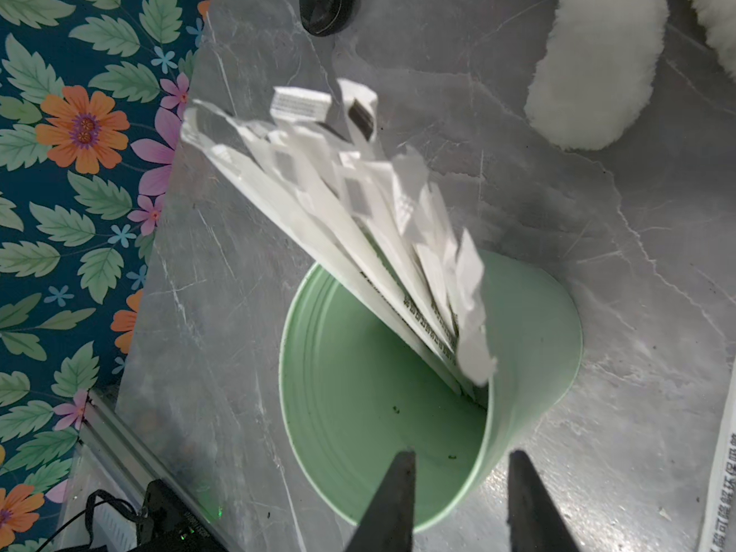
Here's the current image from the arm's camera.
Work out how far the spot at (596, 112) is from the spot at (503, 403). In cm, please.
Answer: about 17.1 centimeters
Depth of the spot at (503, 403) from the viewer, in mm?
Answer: about 122 millimeters
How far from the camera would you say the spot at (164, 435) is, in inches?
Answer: about 22.0 inches
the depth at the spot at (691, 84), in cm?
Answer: about 19.2 centimeters
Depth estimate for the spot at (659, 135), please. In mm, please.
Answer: about 203 millimeters
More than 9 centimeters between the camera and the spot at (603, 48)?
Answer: yep
